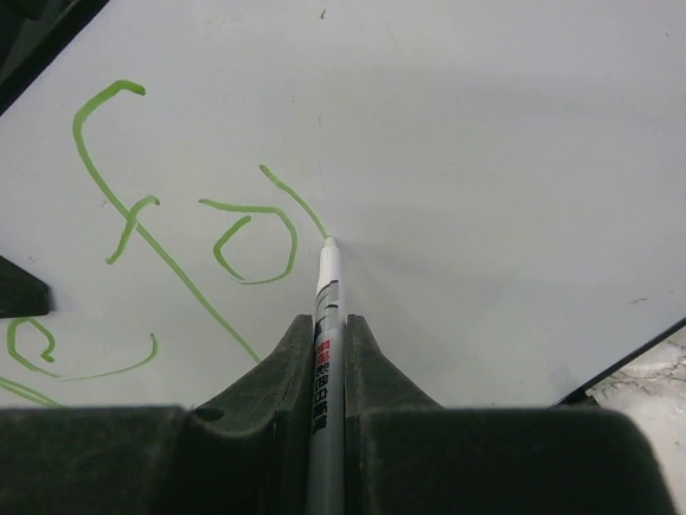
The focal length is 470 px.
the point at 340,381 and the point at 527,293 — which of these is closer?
the point at 340,381

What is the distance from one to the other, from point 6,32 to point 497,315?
45.3cm

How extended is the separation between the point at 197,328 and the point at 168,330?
0.039 ft

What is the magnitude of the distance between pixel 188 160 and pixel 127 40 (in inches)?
1.55

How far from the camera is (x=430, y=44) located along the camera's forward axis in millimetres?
156

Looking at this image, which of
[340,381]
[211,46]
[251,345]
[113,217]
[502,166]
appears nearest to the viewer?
[340,381]

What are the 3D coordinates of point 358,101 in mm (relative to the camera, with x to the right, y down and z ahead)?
(5, -54, 162)

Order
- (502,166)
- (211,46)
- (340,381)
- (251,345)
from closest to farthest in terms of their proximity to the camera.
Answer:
(340,381)
(211,46)
(502,166)
(251,345)

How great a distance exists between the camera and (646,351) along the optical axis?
280 mm

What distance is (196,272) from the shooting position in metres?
0.186

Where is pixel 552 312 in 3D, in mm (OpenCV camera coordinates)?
(112, 29, 244)

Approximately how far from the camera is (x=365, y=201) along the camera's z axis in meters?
0.184

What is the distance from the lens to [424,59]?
6.25 inches

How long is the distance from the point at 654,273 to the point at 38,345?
30.0 cm

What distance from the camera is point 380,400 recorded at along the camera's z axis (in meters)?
0.081

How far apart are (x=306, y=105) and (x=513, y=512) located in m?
0.148

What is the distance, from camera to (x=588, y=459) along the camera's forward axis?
32 millimetres

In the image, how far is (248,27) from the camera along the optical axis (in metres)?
0.143

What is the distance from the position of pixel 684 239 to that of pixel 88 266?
0.281m

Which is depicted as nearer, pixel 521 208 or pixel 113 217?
pixel 113 217

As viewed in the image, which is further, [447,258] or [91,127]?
[447,258]

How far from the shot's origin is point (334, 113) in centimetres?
16.2

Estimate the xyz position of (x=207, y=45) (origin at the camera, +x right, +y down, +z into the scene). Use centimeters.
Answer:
(-4.1, -6.5, 14.4)
